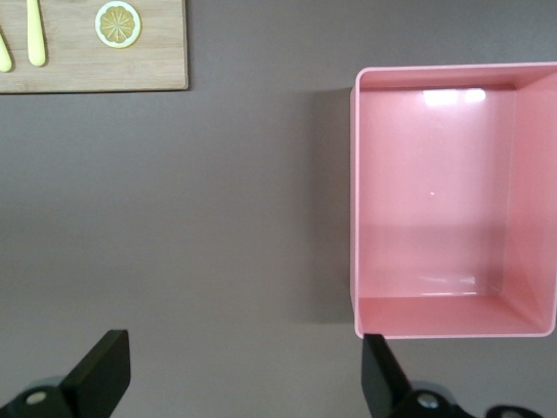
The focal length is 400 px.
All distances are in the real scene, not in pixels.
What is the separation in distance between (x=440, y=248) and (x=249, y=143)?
307 millimetres

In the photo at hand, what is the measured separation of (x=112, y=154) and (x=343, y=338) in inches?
16.81

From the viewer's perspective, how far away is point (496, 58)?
51.2 centimetres

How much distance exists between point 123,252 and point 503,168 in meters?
0.548

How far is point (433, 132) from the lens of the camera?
532 millimetres

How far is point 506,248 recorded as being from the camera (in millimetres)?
557

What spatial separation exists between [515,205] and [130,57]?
0.554 metres

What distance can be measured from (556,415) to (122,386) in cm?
71.1

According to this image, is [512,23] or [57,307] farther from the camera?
[57,307]

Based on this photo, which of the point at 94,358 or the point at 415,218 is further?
the point at 415,218

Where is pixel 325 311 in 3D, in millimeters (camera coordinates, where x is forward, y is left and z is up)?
(586, -68, -151)

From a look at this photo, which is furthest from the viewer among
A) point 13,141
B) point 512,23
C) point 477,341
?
point 477,341

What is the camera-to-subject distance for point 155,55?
0.512 metres

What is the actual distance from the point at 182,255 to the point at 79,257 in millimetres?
154

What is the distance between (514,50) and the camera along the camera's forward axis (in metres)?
0.509

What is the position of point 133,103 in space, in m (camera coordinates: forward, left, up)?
(0.534, 0.198, 0.144)

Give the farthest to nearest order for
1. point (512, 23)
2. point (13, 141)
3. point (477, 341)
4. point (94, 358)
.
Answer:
point (477, 341) > point (13, 141) > point (512, 23) > point (94, 358)

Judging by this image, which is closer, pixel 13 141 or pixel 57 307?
pixel 13 141

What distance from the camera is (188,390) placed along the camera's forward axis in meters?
0.616

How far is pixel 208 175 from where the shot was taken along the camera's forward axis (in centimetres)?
55.1

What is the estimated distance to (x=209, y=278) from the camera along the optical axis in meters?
0.580

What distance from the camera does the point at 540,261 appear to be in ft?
1.619

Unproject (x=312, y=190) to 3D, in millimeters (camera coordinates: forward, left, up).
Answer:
(552, -48, 27)
